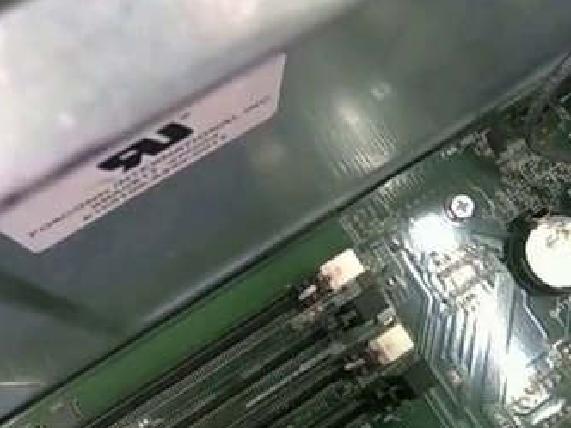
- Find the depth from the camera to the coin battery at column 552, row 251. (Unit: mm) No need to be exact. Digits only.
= 180
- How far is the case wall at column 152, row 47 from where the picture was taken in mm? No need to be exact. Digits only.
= 56
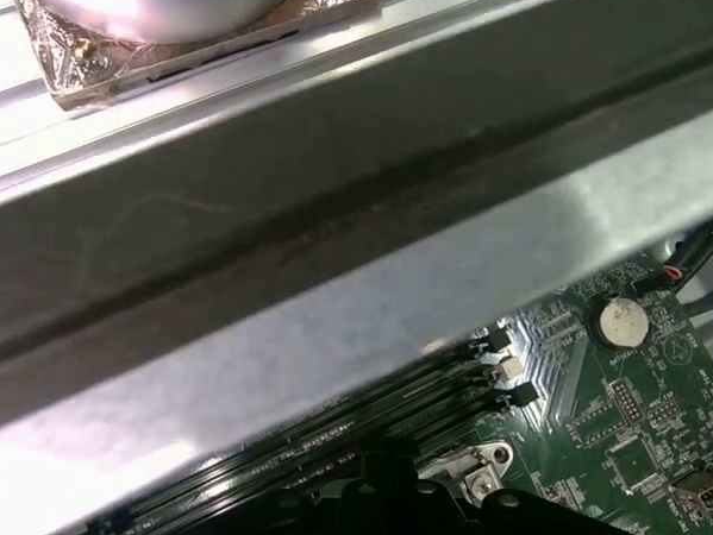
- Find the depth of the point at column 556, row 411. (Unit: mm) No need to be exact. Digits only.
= 178
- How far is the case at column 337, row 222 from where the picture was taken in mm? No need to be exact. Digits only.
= 30
